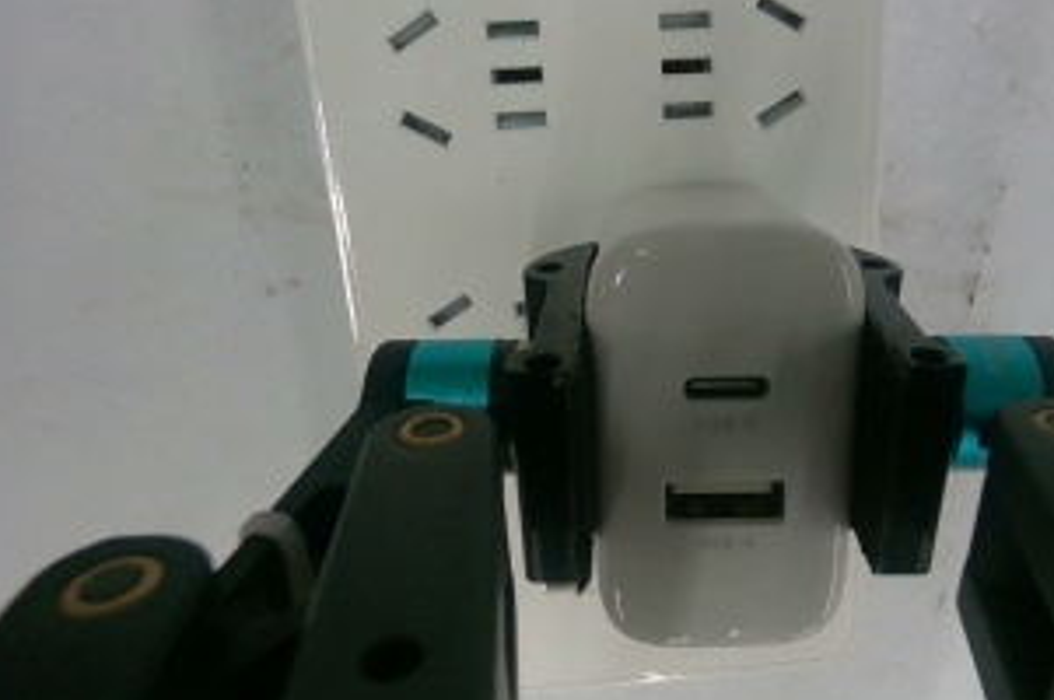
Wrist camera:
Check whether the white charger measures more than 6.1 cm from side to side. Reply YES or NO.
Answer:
NO.
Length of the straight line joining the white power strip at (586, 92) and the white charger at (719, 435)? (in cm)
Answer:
5.6
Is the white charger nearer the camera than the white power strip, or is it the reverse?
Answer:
white charger
